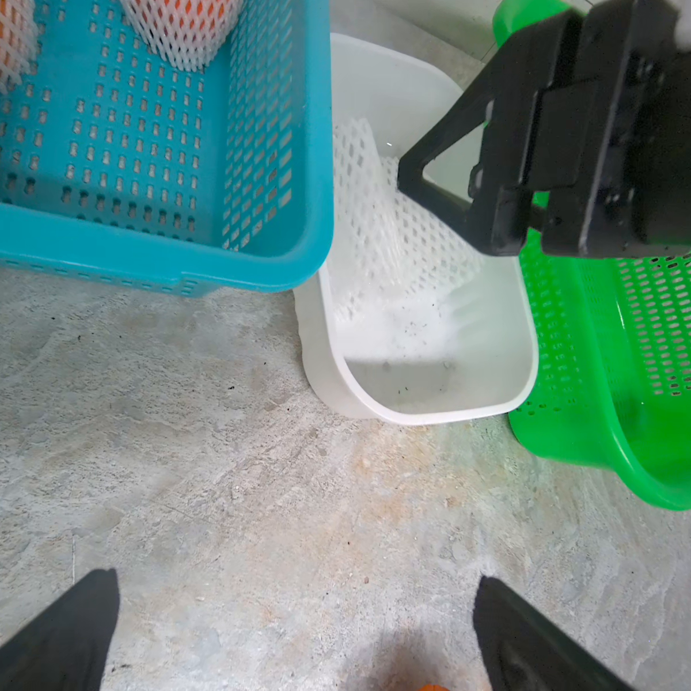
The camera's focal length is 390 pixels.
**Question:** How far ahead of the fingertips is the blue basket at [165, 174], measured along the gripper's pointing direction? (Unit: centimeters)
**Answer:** 21.5 centimeters

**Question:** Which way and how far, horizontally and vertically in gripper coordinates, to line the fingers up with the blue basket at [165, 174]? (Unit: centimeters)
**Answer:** 8.9 centimeters to the left / 7.7 centimeters up

